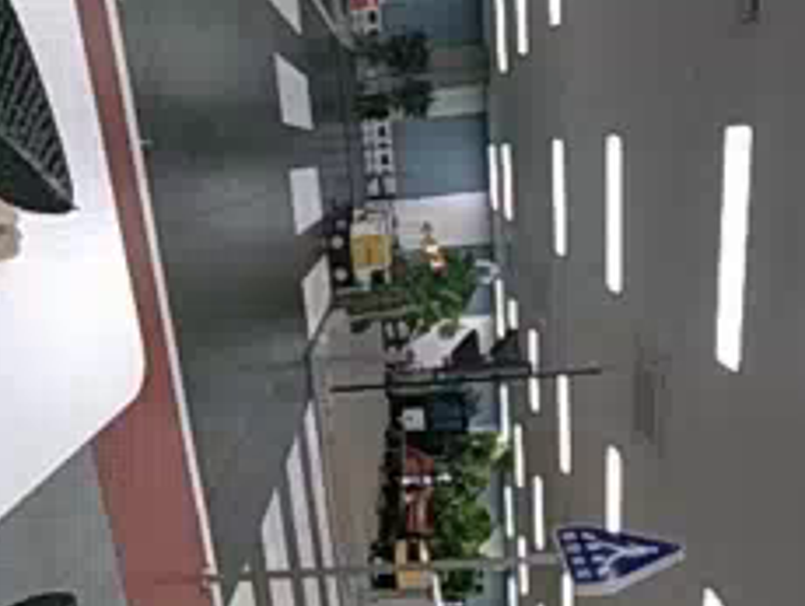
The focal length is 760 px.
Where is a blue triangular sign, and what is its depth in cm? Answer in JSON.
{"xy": [614, 558], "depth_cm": 307.4}
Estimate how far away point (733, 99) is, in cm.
387.6
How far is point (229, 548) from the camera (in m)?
3.75
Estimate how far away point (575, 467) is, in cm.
855.0
